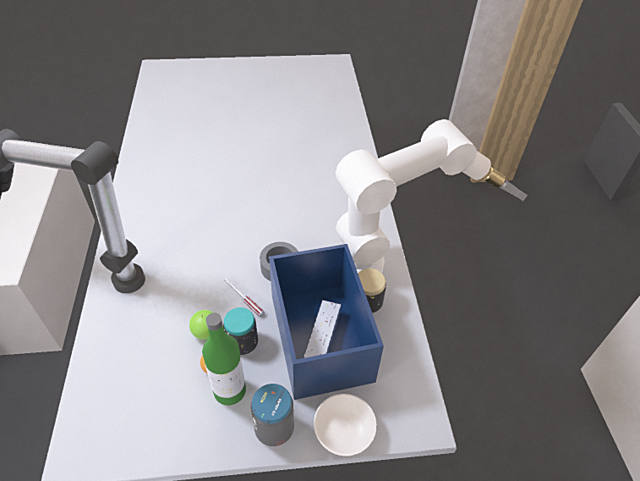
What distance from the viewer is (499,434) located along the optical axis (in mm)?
2011

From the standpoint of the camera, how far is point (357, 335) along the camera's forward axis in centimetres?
134.2

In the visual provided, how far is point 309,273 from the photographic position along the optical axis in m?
1.367

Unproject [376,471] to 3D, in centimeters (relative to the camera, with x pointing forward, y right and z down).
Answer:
(191.3, 20.6, 83.5)

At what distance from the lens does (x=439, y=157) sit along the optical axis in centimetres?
136.6

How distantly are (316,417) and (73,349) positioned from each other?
2.060 ft

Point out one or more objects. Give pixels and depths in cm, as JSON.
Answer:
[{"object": "box", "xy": [323, 329], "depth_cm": 130.8}, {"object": "jar", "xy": [242, 328], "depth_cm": 123.5}, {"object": "bottle", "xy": [223, 362], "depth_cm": 107.8}, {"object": "screwdriver", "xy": [248, 301], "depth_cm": 138.9}]

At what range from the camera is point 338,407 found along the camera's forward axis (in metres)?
1.205

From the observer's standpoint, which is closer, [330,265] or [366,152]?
[366,152]

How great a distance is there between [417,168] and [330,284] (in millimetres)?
386

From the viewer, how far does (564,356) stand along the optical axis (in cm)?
224.3

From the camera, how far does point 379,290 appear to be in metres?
1.328

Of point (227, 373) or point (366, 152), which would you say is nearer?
point (227, 373)

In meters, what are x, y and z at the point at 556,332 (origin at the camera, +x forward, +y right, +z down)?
(2.320, 1.047, 0.405)

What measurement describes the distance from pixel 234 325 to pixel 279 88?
1.175m

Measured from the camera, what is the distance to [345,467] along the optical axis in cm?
191.9

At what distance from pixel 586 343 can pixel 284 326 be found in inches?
66.60

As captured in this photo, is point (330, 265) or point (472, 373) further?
point (472, 373)
